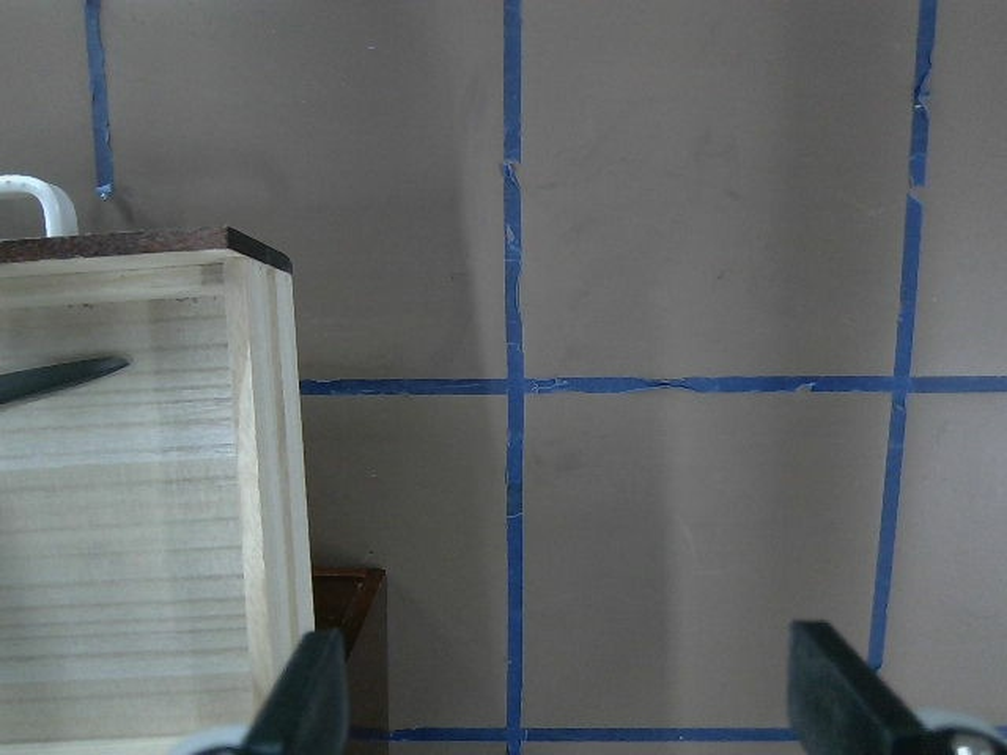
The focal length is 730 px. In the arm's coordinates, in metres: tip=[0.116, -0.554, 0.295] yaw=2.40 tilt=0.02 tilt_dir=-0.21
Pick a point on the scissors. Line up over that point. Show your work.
Scissors: at (25, 384)
Going straight down, the gripper lands at: (538, 420)
Offset right in the picture ≈ -0.240 m
Offset up in the picture ≈ 0.039 m
Picture right, in the arm's axes = (cos(yaw), sin(yaw)) = (cos(2.40), sin(2.40)) = (-0.737, 0.675)
Picture up, in the arm's axes = (-sin(yaw), cos(yaw)) = (-0.675, -0.737)
Move = offset right × picture right + offset up × picture up = -0.240 × (-0.737, 0.675) + 0.039 × (-0.675, -0.737) = (0.151, -0.191) m
New position = tip + move = (0.116, -0.554) + (0.151, -0.191) = (0.267, -0.745) m
Distance to move = √(0.151² + (-0.191)²) = 0.243 m
Already lined up (within 0.02 m)? 0.243 ≥ 0.02, so no
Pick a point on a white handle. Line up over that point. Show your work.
White handle: at (16, 187)
Going straight down, the gripper lands at: (538, 420)
Offset right in the picture ≈ -0.226 m
Offset up in the picture ≈ 0.127 m
Picture right, in the arm's axes = (cos(yaw), sin(yaw)) = (cos(2.40), sin(2.40)) = (-0.737, 0.675)
Picture up, in the arm's axes = (-sin(yaw), cos(yaw)) = (-0.675, -0.737)
Move = offset right × picture right + offset up × picture up = -0.226 × (-0.737, 0.675) + 0.127 × (-0.675, -0.737) = (0.081, -0.246) m
New position = tip + move = (0.116, -0.554) + (0.081, -0.246) = (0.197, -0.800) m
Distance to move = √(0.081² + (-0.246)²) = 0.259 m
Already lined up (within 0.02 m)? 0.259 ≥ 0.02, so no
